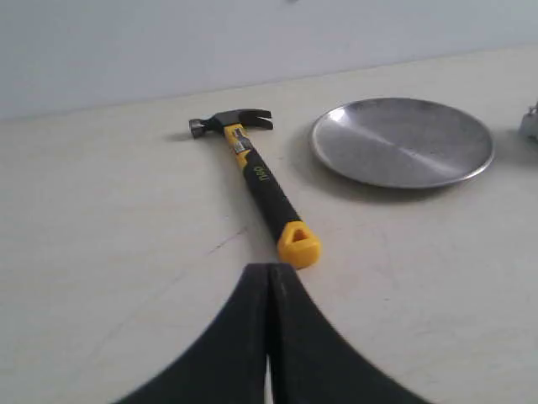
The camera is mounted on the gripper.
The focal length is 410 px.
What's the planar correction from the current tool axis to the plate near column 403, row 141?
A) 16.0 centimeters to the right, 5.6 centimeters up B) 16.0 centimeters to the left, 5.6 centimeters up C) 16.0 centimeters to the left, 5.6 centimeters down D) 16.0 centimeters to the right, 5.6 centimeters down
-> D
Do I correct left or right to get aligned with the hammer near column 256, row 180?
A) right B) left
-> B
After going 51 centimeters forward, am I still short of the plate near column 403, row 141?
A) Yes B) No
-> B
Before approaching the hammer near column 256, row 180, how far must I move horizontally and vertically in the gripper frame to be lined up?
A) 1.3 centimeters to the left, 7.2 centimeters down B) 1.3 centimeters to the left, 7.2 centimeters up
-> A
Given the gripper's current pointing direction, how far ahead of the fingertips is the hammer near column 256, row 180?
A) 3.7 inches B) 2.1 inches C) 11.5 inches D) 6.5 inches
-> C
